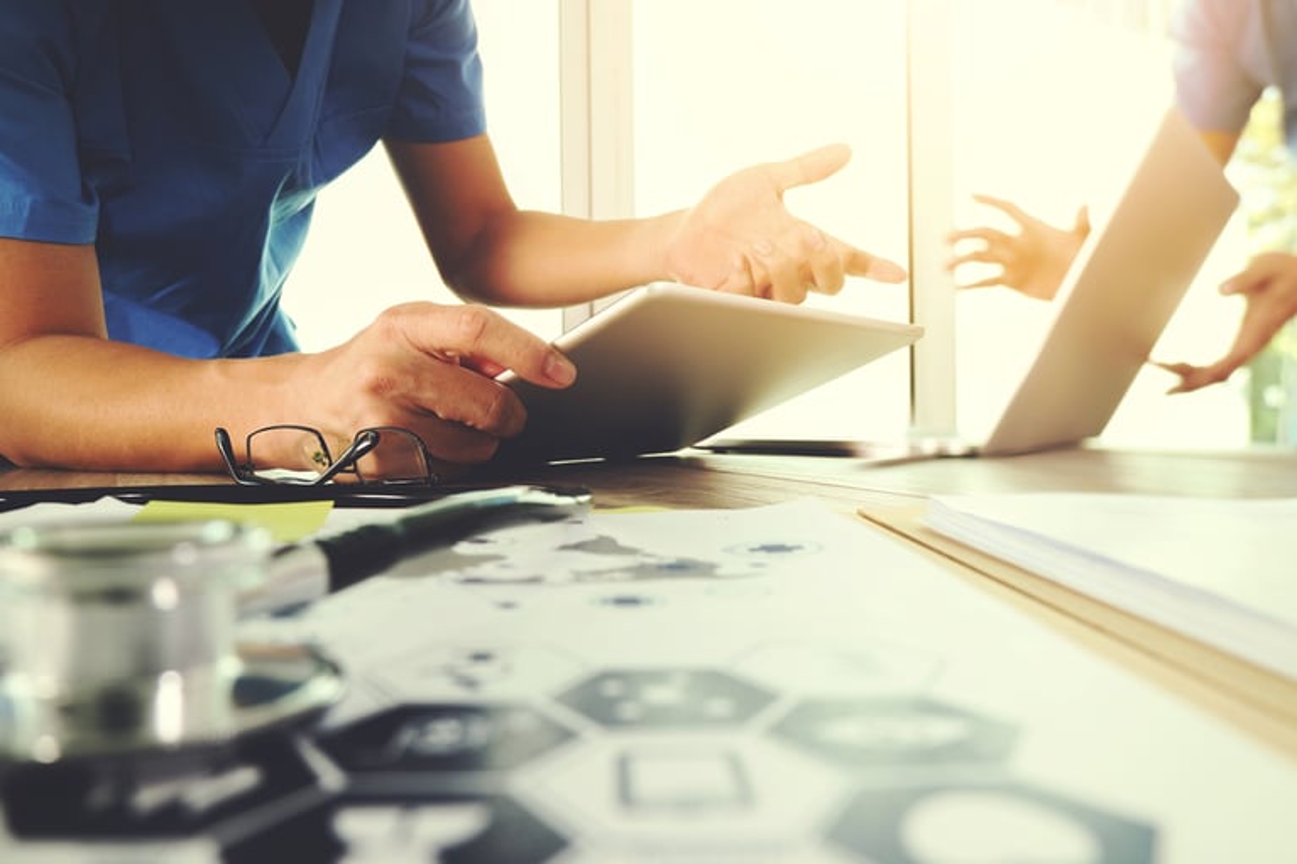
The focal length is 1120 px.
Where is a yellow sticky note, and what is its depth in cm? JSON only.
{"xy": [256, 514], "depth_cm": 39.5}
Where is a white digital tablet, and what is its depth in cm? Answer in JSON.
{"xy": [687, 371], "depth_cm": 59.5}
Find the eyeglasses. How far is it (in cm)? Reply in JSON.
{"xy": [318, 460], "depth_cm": 61.1}
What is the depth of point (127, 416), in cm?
62.5
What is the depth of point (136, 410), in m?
0.623
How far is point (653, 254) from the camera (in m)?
0.915
